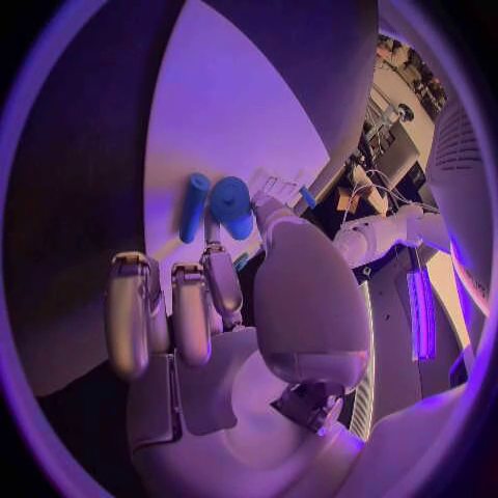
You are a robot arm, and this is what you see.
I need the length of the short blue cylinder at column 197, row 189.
4.8 cm or so.
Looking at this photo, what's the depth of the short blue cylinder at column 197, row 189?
That's 8.1 cm.
